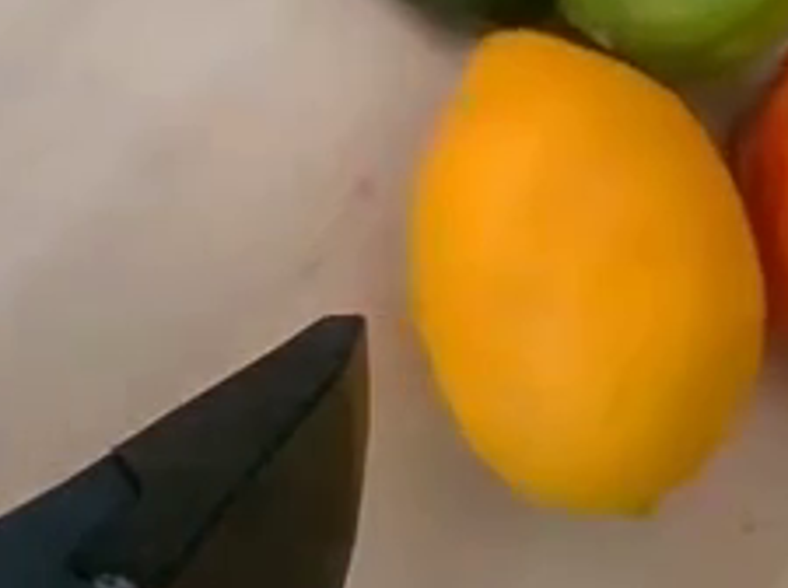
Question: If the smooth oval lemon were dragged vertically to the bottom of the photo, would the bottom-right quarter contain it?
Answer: yes

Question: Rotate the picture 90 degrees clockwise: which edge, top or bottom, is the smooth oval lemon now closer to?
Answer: bottom

